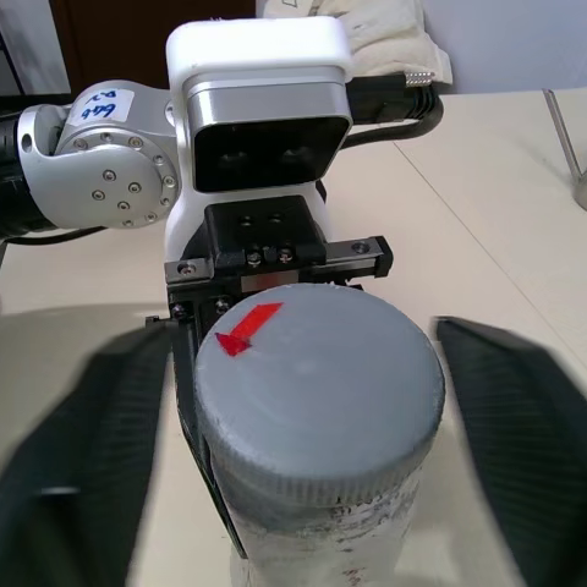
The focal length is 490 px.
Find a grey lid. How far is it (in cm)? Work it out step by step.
Position in the image: (321, 416)
Edges: (197, 395), (443, 395)
Size in the image = 443 - 197 = 246 px
Physical size ≈ 4.4 cm
Depth = focal length × physical size / size in the image = 490 × 4.4 / 246 = 8.8 cm
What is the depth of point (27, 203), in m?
0.23
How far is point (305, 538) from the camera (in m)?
0.09
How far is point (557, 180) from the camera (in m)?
0.53
